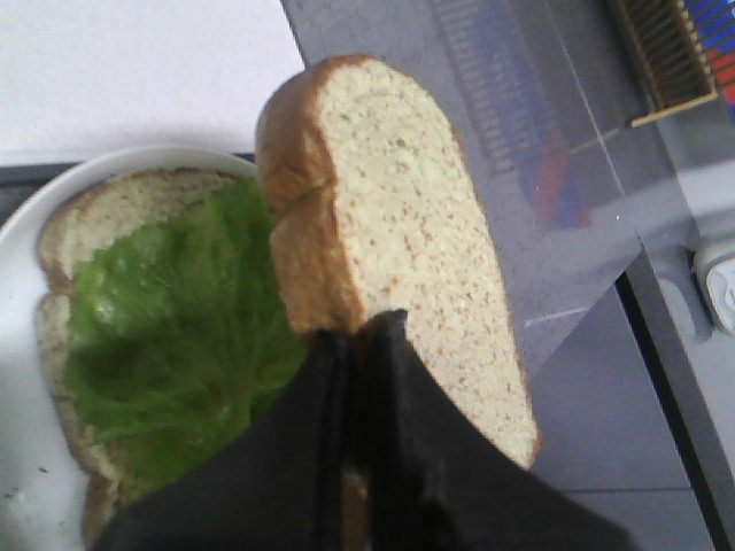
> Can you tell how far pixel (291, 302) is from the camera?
120 millimeters
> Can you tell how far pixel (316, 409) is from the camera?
83 millimeters
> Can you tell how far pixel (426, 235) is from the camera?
142 millimeters
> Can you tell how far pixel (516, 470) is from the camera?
71 millimeters
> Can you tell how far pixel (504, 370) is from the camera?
162 millimeters
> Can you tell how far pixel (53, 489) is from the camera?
170 millimeters
